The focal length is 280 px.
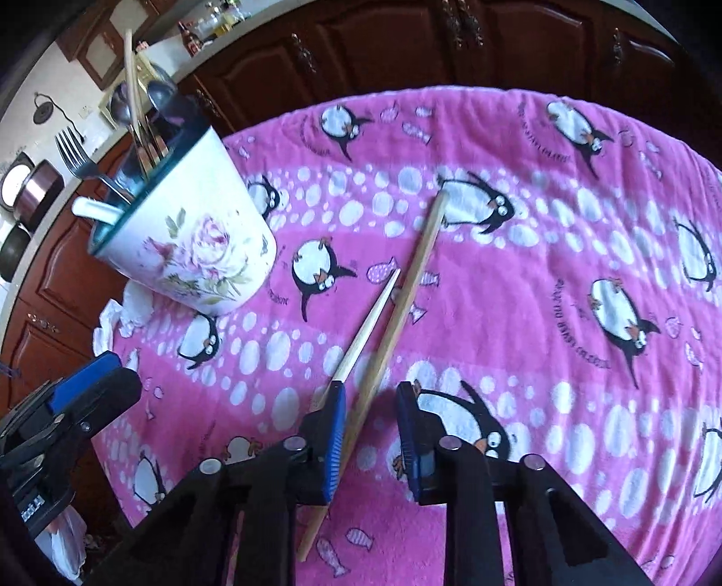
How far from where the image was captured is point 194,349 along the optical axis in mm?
189

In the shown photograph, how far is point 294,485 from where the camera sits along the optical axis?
0.067 meters

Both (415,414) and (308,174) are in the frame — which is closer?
(415,414)

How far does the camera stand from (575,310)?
116mm

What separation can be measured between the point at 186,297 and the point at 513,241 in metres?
0.217

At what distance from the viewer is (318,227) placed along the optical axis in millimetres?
199

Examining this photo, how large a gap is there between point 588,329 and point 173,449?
27.8cm

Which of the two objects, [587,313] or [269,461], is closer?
[269,461]

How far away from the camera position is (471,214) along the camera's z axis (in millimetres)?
162

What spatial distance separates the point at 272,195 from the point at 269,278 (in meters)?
0.093

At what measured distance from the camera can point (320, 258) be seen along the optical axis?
0.606 ft

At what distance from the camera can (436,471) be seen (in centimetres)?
7.3

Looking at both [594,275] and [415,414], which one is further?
[594,275]

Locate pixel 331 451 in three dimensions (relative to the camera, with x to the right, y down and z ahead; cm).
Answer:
(-1.0, 4.0, 7.9)

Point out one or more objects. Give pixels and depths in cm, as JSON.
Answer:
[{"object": "shorter chopstick", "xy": [365, 333], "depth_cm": 14.8}, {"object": "cup", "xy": [194, 252], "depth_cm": 13.9}]

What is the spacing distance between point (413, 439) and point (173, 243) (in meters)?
0.152

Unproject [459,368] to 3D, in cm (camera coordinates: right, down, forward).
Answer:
(4.5, 2.3, 12.6)

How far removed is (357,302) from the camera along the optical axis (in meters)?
0.160
